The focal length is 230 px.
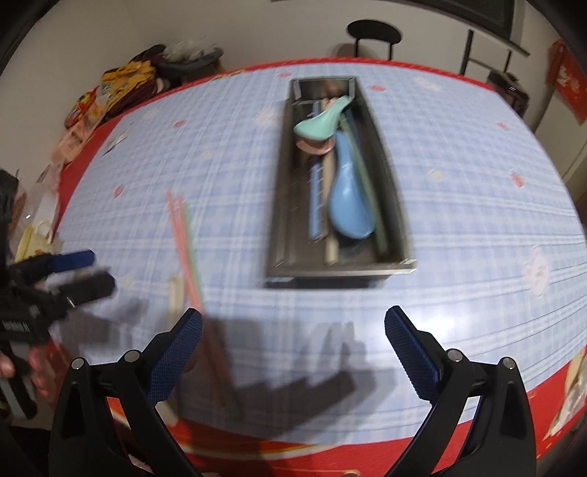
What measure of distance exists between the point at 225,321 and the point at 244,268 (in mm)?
49

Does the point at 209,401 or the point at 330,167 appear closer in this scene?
the point at 209,401

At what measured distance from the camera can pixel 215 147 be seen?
10.85 inches

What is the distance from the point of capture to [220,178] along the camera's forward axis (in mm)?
247

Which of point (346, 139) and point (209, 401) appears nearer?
point (209, 401)

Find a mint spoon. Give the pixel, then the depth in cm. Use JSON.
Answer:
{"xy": [323, 121], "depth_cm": 22.6}

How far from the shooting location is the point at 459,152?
217 millimetres

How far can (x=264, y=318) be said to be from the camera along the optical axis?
0.172 m

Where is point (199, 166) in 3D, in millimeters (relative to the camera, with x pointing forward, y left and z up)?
(263, 119, 100)

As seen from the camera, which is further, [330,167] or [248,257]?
[330,167]

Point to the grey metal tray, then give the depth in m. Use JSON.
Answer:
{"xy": [279, 205], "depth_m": 0.166}

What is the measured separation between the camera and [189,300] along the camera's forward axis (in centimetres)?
18.7

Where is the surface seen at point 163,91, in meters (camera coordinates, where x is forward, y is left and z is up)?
(0.628, 0.507, 0.603)

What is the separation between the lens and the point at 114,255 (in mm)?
227

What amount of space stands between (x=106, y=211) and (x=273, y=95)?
0.334 meters

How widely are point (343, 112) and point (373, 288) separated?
0.225 m

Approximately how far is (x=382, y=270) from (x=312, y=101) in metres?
0.278

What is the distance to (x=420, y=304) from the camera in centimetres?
15.7

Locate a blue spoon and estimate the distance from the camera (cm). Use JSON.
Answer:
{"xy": [347, 198], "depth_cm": 19.1}

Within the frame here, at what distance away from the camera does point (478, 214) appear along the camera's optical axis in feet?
0.586
